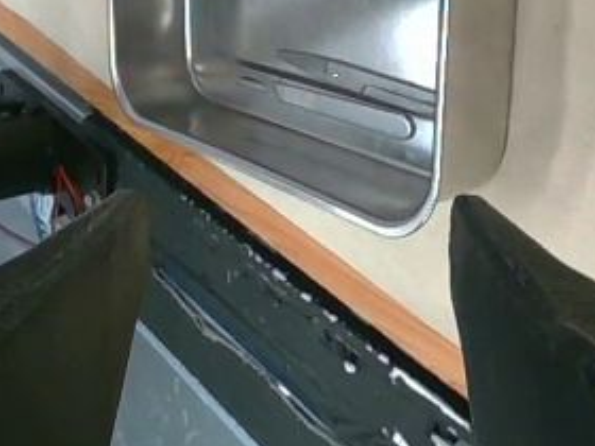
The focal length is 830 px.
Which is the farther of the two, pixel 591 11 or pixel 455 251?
pixel 591 11

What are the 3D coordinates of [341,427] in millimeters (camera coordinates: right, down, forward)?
(23, 103, 440)

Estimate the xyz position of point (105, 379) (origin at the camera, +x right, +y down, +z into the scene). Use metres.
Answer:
(-0.028, 0.023, 0.128)

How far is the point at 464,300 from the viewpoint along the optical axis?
136 mm

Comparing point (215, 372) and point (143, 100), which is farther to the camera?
point (215, 372)

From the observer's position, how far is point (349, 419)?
17.03 inches

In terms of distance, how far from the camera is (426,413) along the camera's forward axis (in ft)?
1.272

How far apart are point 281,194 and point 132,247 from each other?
0.289 m

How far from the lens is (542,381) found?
8.8 centimetres

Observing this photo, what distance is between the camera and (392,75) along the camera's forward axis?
34.4cm

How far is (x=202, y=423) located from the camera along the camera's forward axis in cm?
56.0

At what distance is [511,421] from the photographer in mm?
104

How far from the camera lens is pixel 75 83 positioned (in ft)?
1.984

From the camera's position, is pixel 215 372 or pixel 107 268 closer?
pixel 107 268

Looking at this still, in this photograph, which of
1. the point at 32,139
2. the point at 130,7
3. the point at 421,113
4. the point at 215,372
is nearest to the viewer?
the point at 421,113

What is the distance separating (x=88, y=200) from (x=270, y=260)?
0.190 metres

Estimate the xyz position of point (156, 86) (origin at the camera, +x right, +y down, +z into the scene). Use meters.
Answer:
(-0.078, -0.077, 0.458)

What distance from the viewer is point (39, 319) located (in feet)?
0.322

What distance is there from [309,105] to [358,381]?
0.139m

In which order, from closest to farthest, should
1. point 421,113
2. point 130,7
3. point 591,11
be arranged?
1. point 591,11
2. point 421,113
3. point 130,7

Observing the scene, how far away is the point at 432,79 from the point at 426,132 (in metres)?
0.023

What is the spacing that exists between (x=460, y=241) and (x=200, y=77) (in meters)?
0.344

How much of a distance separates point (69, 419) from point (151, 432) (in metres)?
0.534
